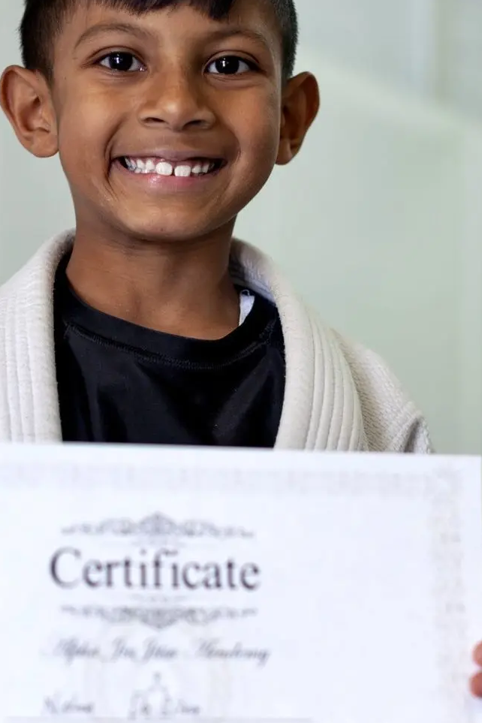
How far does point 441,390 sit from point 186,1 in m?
1.50

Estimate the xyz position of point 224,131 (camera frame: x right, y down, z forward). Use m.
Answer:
(-0.01, -0.16, 0.97)

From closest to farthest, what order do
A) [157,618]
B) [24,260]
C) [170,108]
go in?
1. [157,618]
2. [170,108]
3. [24,260]

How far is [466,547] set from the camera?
0.76 metres

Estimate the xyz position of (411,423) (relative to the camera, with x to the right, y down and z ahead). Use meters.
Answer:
(0.13, 0.05, 1.04)

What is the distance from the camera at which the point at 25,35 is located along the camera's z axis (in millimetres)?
1126

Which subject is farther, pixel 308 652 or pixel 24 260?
pixel 24 260

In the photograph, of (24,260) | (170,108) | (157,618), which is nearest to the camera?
(157,618)

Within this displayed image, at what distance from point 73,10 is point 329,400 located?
35cm

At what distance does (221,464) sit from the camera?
737mm

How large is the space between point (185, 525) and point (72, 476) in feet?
0.21

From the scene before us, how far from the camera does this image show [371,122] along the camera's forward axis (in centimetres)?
226

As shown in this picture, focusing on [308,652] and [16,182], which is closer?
[308,652]

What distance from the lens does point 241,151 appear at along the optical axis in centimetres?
98

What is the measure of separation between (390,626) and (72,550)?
179mm

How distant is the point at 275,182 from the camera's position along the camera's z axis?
2.10 metres

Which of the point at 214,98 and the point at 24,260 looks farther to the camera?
the point at 24,260

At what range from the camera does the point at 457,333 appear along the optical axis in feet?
8.01

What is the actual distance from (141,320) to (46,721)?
1.28 feet

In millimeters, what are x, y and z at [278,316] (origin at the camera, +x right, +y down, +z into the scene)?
(28, -34, 1050)

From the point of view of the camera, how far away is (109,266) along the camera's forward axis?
102 centimetres

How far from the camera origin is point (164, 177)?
3.17 ft

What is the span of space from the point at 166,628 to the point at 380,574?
0.13 meters
